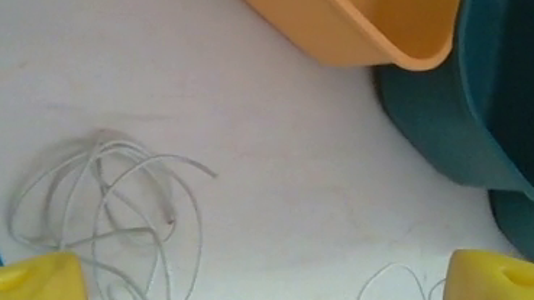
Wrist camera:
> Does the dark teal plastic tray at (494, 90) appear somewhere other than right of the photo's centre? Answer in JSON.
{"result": "no"}
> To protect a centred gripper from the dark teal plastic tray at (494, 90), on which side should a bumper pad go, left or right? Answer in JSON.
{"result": "right"}
